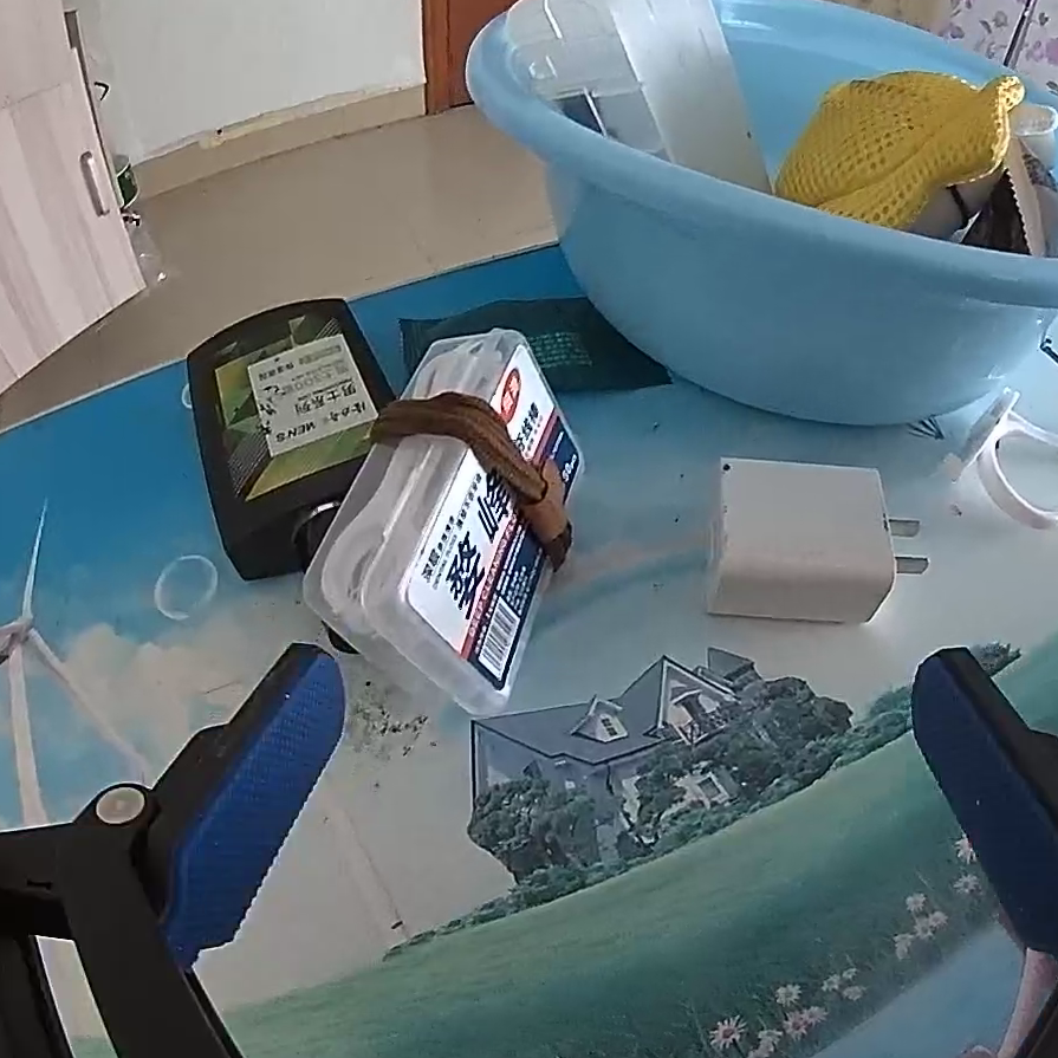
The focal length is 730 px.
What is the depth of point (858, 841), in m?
0.144
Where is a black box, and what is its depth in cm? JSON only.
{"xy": [279, 426], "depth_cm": 18.6}
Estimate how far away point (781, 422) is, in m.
0.231
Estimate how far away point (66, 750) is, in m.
0.135
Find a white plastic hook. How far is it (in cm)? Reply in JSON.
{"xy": [1001, 484], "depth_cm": 21.0}
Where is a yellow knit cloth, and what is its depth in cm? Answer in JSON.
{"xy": [894, 154], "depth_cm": 19.1}
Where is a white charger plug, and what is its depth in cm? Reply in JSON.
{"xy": [799, 544], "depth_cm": 17.0}
